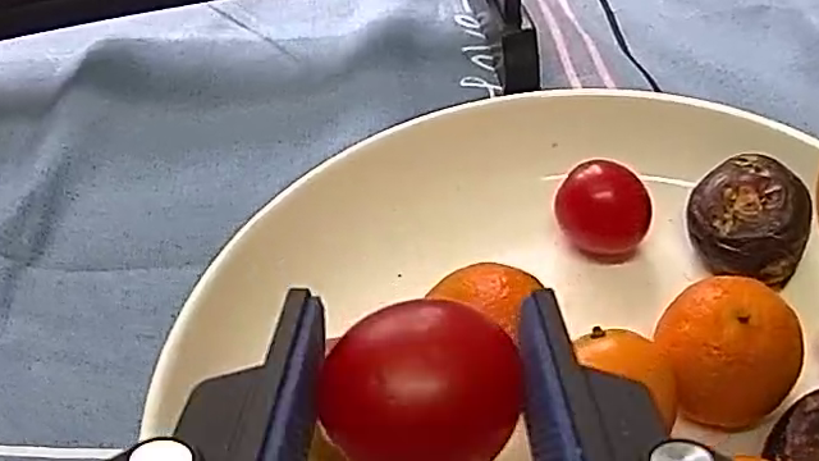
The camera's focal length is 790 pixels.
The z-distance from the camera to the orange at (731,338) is 19.2 cm.
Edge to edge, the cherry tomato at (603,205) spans 3.2 cm.
